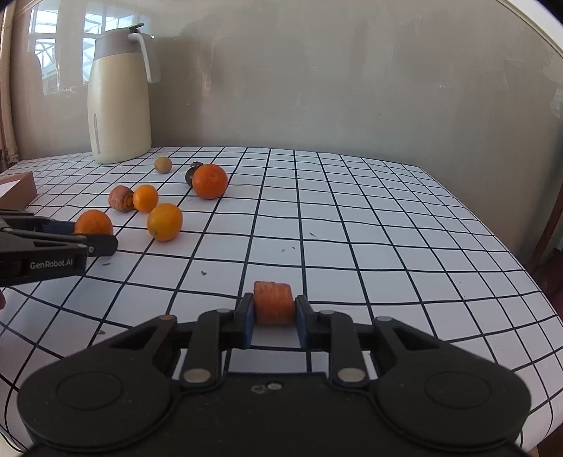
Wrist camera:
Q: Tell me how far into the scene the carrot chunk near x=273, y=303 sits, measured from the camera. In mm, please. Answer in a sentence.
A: From the viewpoint of this photo, the carrot chunk near x=273, y=303 is 136 mm away.
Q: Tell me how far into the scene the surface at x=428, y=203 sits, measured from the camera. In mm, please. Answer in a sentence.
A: From the viewpoint of this photo, the surface at x=428, y=203 is 359 mm away.
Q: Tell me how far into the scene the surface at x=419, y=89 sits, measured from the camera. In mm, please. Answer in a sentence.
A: From the viewpoint of this photo, the surface at x=419, y=89 is 449 mm away.
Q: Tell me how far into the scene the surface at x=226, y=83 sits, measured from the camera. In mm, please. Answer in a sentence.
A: From the viewpoint of this photo, the surface at x=226, y=83 is 479 mm away.
